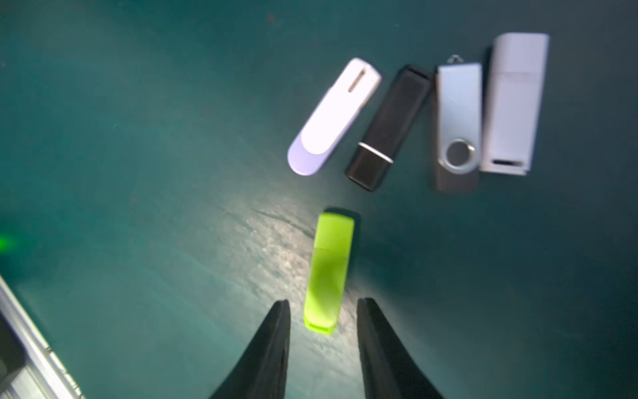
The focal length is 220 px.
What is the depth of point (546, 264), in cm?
10.7
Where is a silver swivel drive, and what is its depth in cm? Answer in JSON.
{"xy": [458, 117], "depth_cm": 10.2}
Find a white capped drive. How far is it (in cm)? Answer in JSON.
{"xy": [512, 104], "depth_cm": 10.0}
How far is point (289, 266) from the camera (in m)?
0.125
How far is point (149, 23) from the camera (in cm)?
13.2
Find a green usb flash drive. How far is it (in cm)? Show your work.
Position in the image: (329, 273)
Endpoints: (310, 266), (346, 274)
Size in pixels = sqrt((346 - 310)**2 + (274 - 266)**2) = 37 px
Physical size ~ 1.9 cm
Distance from the camera = focal length * physical size / size in pixels = 220 * 1.9 / 37 = 11.3 cm
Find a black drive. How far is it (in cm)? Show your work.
Position in the image: (388, 127)
Endpoints: (372, 119), (406, 137)
Size in pixels = sqrt((406 - 372)**2 + (137 - 119)**2) = 38 px
Physical size ~ 1.8 cm
Distance from the camera = focal length * physical size / size in pixels = 220 * 1.8 / 38 = 10.4 cm
